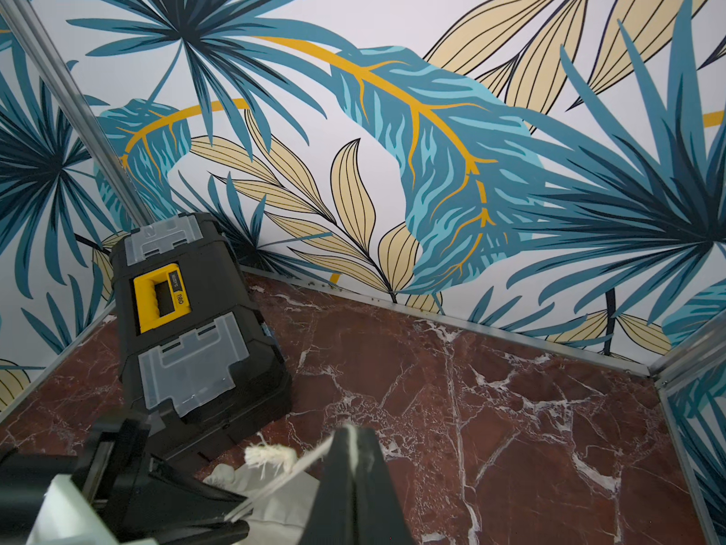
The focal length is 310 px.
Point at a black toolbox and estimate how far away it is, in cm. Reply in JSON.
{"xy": [204, 375], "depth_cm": 40.0}
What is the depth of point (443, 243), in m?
0.58
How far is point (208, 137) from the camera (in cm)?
58.2
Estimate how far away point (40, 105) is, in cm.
56.7
